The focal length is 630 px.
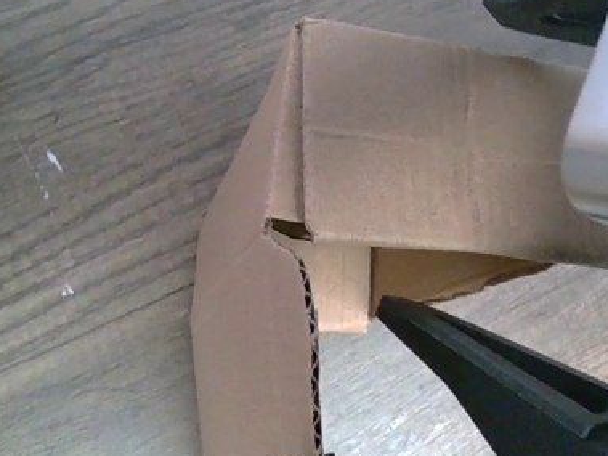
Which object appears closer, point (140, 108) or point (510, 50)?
point (140, 108)

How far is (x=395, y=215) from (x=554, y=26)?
67mm

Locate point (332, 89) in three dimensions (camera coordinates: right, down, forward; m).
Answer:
(0.006, -0.030, 0.138)

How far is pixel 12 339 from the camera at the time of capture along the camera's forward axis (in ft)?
0.946

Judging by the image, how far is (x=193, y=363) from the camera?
0.295 m

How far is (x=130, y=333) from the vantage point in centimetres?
30.2

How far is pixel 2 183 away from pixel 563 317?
1.015 ft

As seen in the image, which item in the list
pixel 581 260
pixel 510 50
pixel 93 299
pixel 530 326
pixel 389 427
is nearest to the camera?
pixel 581 260

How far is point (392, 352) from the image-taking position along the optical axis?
33.2 cm

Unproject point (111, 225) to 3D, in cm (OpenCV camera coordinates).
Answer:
(-9.4, -0.1, 30.9)

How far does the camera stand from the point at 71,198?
1.004 feet

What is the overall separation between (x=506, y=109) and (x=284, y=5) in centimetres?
23.1

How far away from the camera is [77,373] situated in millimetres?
293

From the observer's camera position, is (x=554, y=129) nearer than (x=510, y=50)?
Yes

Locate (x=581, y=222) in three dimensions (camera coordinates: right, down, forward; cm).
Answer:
(6.4, -0.1, 14.5)

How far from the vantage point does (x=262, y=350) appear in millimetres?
143

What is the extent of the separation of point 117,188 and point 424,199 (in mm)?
212

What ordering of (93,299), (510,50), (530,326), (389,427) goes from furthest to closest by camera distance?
(510,50) > (530,326) > (389,427) > (93,299)

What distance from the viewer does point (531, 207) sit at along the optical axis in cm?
14.3

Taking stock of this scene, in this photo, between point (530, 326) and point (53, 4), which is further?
point (530, 326)

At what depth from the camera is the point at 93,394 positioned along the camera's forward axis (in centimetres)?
29.3

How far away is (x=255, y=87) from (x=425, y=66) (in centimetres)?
20.3

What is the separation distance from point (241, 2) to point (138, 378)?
0.204m
